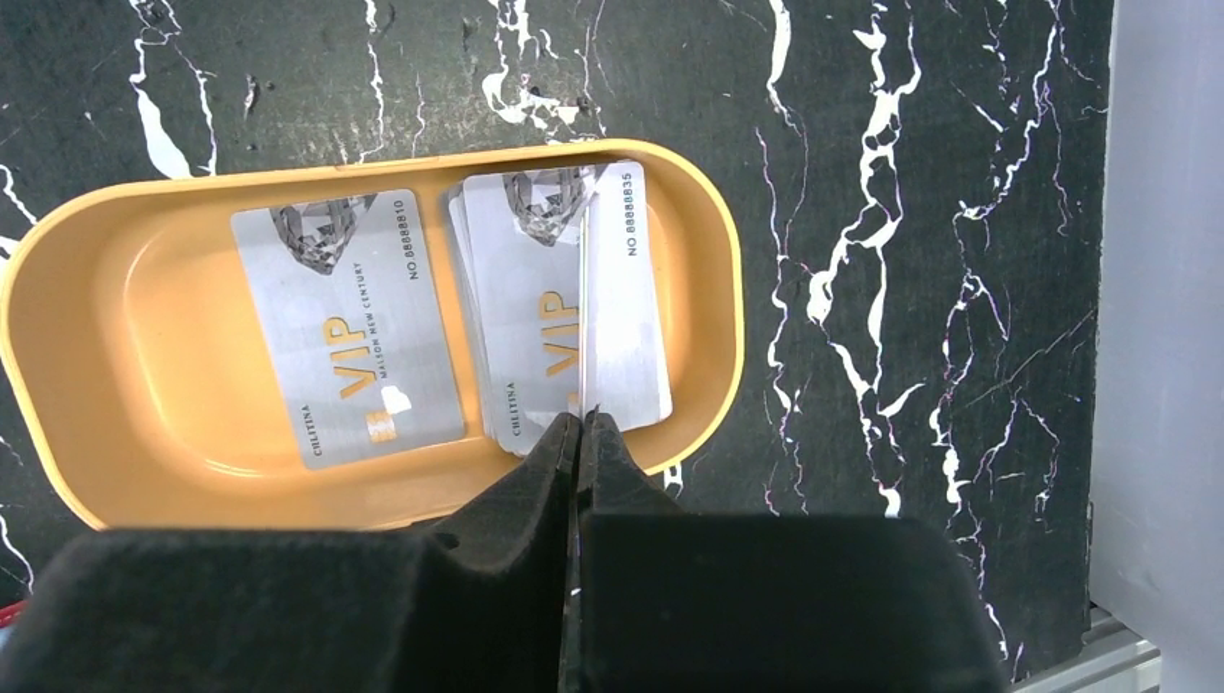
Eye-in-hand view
- the orange tray camera range (mm): 186
- the whitish credit card at pixel column 334, row 253 width estimate (mm): 53
- length (the whitish credit card at pixel column 334, row 253) (mm): 84
